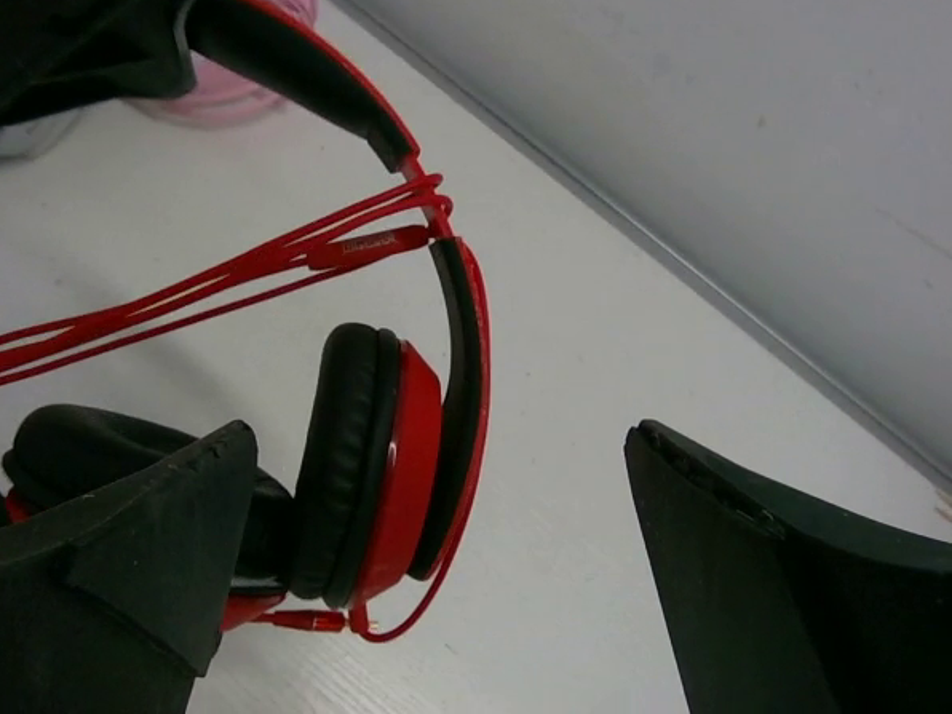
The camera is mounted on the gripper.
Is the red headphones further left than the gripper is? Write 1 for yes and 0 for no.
1
